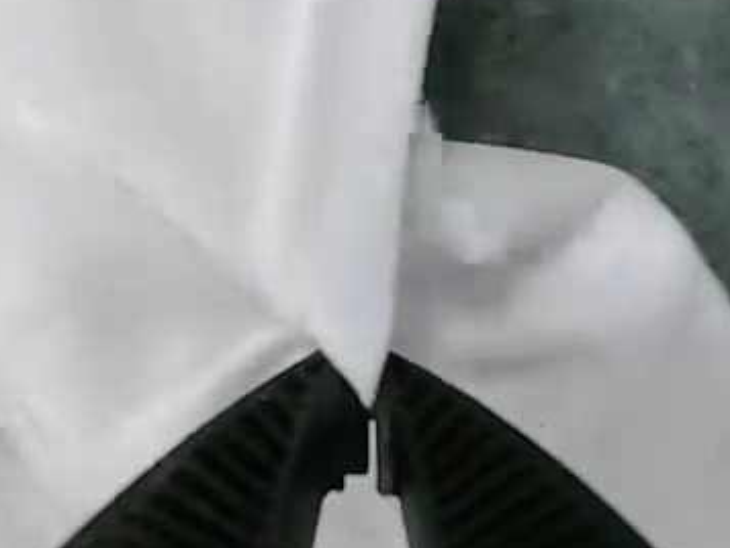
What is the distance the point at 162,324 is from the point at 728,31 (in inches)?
4.20

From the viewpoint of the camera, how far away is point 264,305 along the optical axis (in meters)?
0.149

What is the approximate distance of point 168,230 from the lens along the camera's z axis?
0.153 m

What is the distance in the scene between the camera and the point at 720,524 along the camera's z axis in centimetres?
16.0

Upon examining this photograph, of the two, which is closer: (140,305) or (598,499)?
(598,499)

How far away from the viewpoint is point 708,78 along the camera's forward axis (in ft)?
0.510

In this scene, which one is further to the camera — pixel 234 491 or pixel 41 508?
pixel 41 508

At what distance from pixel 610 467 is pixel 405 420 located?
53 mm

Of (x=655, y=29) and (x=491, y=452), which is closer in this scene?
(x=491, y=452)

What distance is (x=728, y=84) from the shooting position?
0.510 ft

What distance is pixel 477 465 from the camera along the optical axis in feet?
0.361

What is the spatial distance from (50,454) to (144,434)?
0.015 m

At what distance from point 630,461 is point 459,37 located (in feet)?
0.259

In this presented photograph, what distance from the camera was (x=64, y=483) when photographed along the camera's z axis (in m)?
0.153

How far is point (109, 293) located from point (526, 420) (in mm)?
71

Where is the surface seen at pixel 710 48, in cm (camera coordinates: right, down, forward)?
(5.9, -3.9, 15.5)

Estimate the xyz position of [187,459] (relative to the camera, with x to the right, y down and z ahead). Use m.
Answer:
(-0.020, 0.021, 0.109)

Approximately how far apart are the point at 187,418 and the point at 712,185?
0.097m

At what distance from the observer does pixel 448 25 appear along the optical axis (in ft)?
0.526

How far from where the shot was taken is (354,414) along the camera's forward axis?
127mm

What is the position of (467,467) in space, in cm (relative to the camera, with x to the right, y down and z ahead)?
(1.2, 2.3, 11.0)
